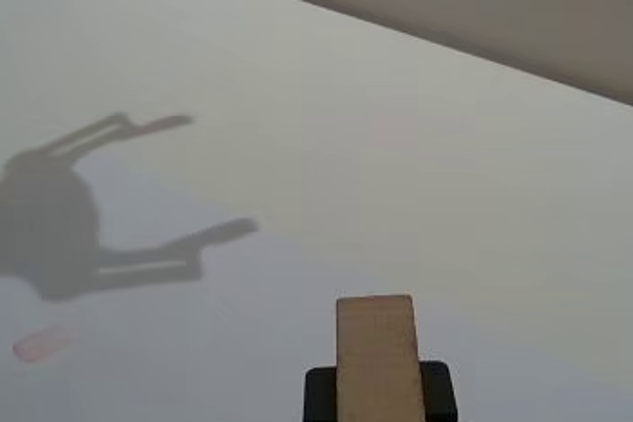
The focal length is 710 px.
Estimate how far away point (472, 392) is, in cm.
24.3
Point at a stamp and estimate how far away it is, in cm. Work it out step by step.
Location: (378, 393)
Edge pixels: (337, 416), (424, 412)
Size in pixels = sqrt((424 - 337)**2 + (416 - 412)**2) = 87 px
Real size ~ 1.8 cm
Distance from the camera = focal length * real size / size in pixels = 710 * 1.8 / 87 = 14.7 cm
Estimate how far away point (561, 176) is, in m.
0.333
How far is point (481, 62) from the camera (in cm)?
41.3
